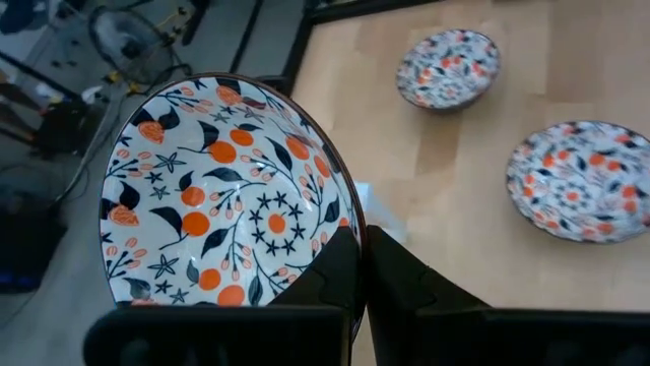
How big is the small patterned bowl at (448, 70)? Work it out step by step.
Actual size ≈ 12.3 cm
Edge pixels: (398, 69), (499, 69)
Size in pixels = 499 - 398 = 101 px
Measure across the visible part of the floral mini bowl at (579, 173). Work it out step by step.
Actual size ≈ 11.6 cm
Edge pixels: (578, 121), (578, 240)
Size in pixels = 240 - 121 = 119 px
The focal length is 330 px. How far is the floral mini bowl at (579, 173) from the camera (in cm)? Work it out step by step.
Distance from the camera = focal length × actual size / size in pixels = 330 × 11.6 / 119 = 32.2 cm
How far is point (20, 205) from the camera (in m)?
2.105
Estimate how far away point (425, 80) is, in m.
0.457
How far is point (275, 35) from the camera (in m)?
2.026
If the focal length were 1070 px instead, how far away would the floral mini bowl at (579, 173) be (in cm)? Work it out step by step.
Distance from the camera = focal length × actual size / size in pixels = 1070 × 11.6 / 119 = 104.3 cm
